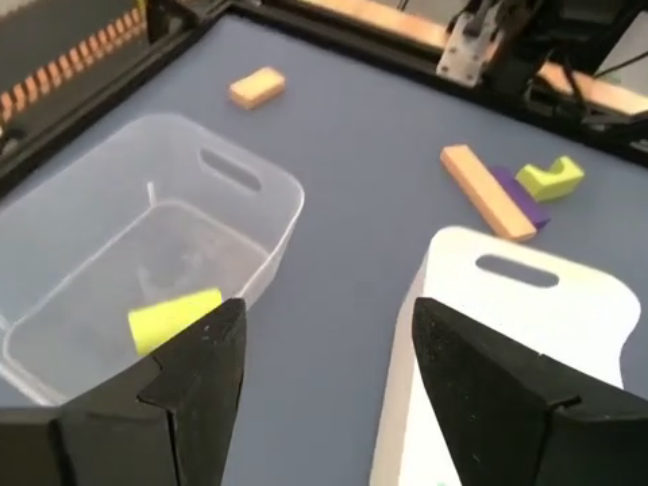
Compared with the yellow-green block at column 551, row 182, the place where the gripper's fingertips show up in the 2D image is lower.
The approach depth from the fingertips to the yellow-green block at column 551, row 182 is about 32.2 cm.
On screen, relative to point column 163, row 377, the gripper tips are higher.
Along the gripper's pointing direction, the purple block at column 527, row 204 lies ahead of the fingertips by 30.9 cm.
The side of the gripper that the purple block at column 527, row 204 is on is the right.
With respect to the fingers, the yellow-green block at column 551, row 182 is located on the right.
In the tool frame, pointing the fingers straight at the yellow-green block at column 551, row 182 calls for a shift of 24.2 cm right and 3.0 cm down.
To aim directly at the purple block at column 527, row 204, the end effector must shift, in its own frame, down.
